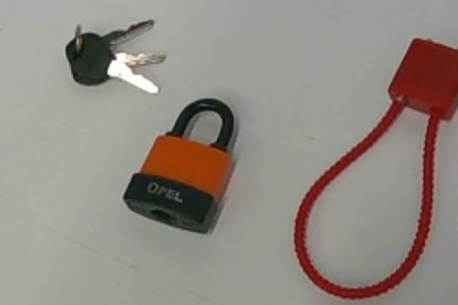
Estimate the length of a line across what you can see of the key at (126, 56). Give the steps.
Real size: about 5.5 cm
Edges: (68, 56), (165, 56)
Size in the image = 165 - 68 = 97 px
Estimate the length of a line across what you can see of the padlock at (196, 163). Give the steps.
Real size: about 4.4 cm
Edges: (151, 148), (231, 175)
Size in the image = sqrt((231 - 151)^2 + (175 - 148)^2) = 84 px
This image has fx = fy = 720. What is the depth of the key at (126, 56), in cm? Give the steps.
Depth = focal length * real size / size in the image = 720 * 5.5 / 97 = 40.8 cm
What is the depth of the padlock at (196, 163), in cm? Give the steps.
Depth = focal length * real size / size in the image = 720 * 4.4 / 84 = 37.7 cm
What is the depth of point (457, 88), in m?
0.348
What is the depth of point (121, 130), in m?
0.401
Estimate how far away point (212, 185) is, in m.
0.360
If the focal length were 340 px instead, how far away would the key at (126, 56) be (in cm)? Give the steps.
Depth = focal length * real size / size in the image = 340 * 5.5 / 97 = 19.3 cm
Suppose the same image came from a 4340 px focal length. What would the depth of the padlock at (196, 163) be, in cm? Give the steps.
Depth = focal length * real size / size in the image = 4340 * 4.4 / 84 = 227.3 cm
